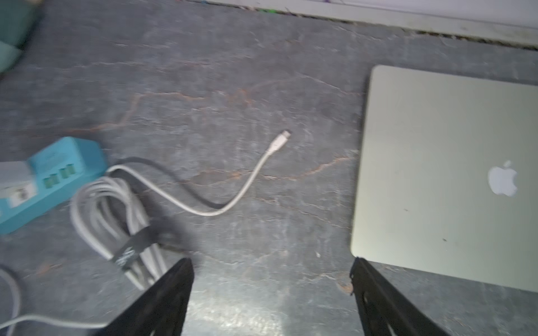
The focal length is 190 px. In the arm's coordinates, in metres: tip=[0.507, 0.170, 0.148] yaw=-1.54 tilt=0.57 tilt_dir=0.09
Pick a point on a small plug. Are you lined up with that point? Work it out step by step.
Small plug: at (280, 140)
Spot straight below the gripper: (273, 223)
Error right in the picture ≈ 0.008 m
Error up in the picture ≈ 0.093 m
Picture right, in the arm's axes = (cos(yaw), sin(yaw)) = (cos(-1.54), sin(-1.54)) = (0.031, -1.000)
Picture up, in the arm's axes = (-sin(yaw), cos(yaw)) = (1.000, 0.031)
Move = error right × picture right + error up × picture up = 0.008 × (0.031, -1.000) + 0.093 × (1.000, 0.031) = (0.093, -0.005) m
Goal = tip + move = (0.507, 0.170) + (0.093, -0.005) = (0.600, 0.165) m
Length of the move = √(0.093² + (-0.005)²) = 0.093 m
Lined up (within 0.02 m)? 0.093 ≥ 0.02, so no
